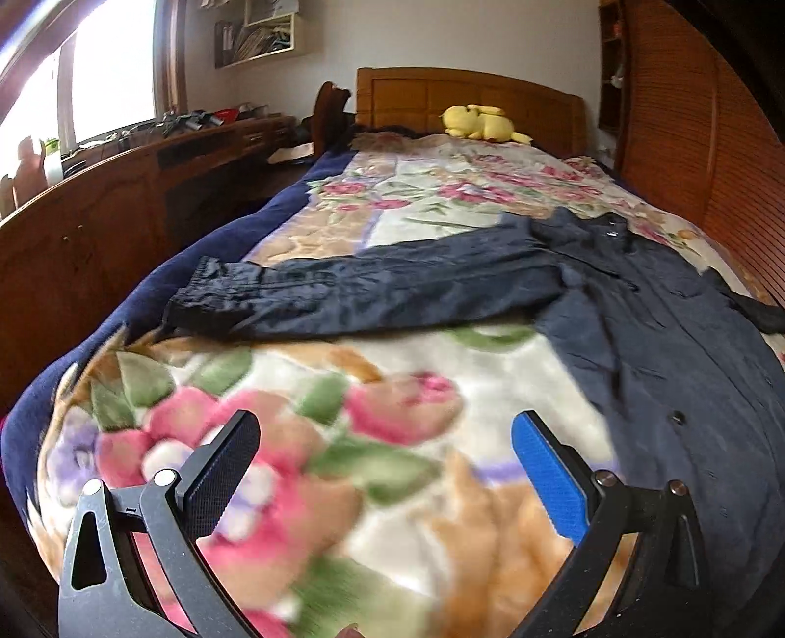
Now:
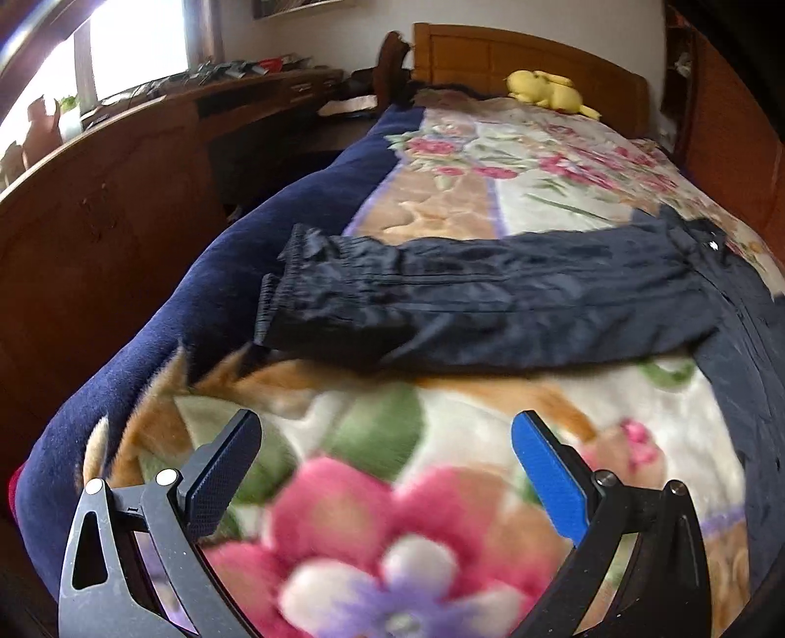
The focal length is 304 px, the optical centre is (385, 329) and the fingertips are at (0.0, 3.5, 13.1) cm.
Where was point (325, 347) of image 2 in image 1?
[201, 325]
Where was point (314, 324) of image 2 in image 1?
[193, 309]
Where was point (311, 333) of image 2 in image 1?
[193, 316]
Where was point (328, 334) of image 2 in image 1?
[201, 316]
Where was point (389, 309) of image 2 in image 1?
[241, 302]
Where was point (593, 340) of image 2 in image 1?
[391, 312]
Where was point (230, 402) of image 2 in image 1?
[145, 356]
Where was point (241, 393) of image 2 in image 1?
[153, 351]
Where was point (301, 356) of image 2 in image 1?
[191, 333]
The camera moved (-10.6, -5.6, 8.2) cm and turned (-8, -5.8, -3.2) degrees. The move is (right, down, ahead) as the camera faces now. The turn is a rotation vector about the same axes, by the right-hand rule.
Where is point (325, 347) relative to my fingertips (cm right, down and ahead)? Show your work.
In image 1: (201, 325)
Lens distortion: too large to triangulate
Depth by eye ≈ 16.7 cm
Right of the camera = (x - centre x) · depth / focal length = (325 - 385) · 16.7 / 304 = -3.3 cm
Down from the camera = (y - centre y) · depth / focal length = (347 - 329) · 16.7 / 304 = 1.0 cm
From the fingertips = (right, down, depth) - fingertips = (-3.3, 1.0, 16.7) - (0.0, 3.5, 13.1) = (-3.3, -2.5, 3.6) cm
Between the fingers? no
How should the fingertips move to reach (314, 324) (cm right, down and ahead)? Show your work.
In image 1: (193, 309)
Lens distortion: too large to triangulate
Depth by eye ≈ 16.3 cm
Right of the camera = (x - centre x) · depth / focal length = (314 - 385) · 16.3 / 304 = -3.8 cm
Down from the camera = (y - centre y) · depth / focal length = (324 - 329) · 16.3 / 304 = -0.3 cm
From the fingertips = (right, down, depth) - fingertips = (-3.8, -0.3, 16.3) - (0.0, 3.5, 13.1) = (-3.8, -3.8, 3.2) cm
Between the fingers? no
